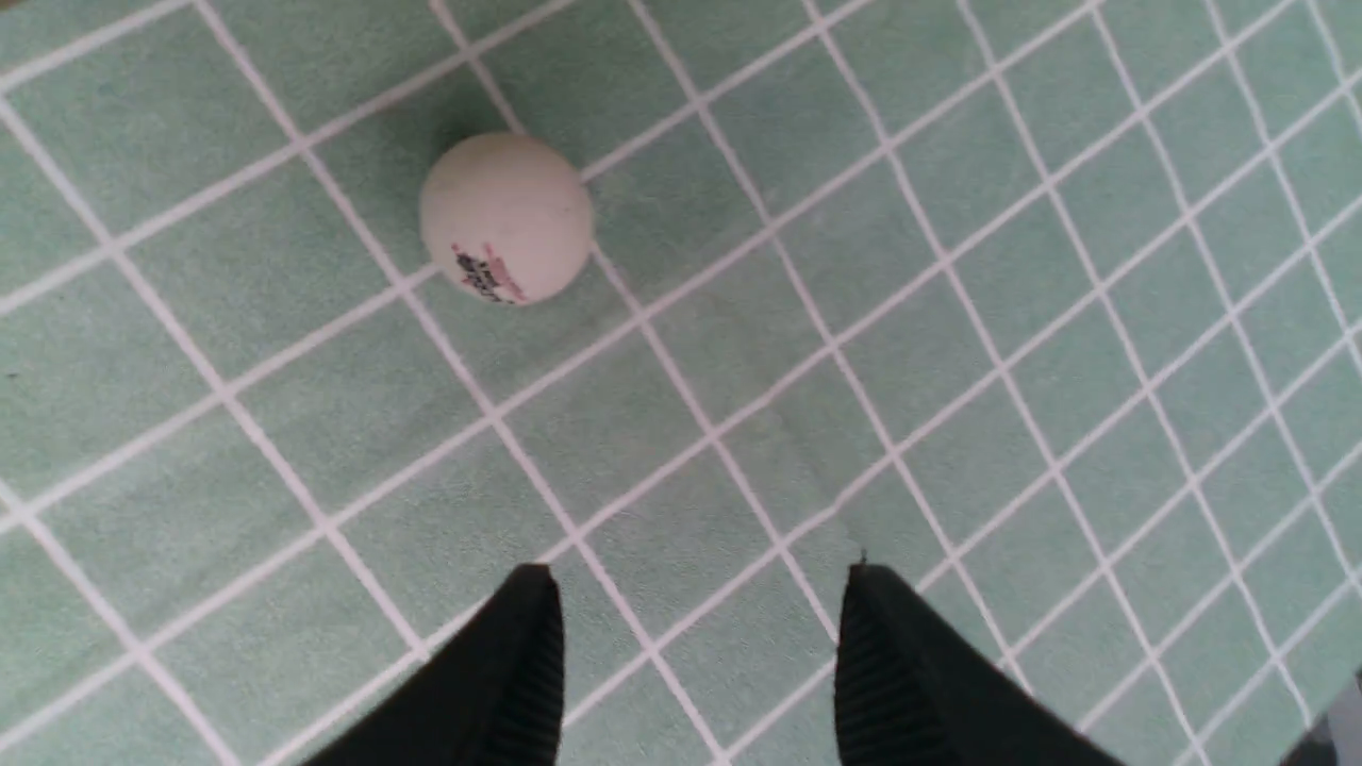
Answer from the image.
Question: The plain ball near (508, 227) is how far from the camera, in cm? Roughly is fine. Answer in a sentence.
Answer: The plain ball near (508, 227) is at a depth of 21 centimetres.

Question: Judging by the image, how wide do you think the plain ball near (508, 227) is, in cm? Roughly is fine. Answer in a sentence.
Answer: The real width of the plain ball near (508, 227) is roughly 4 centimetres.

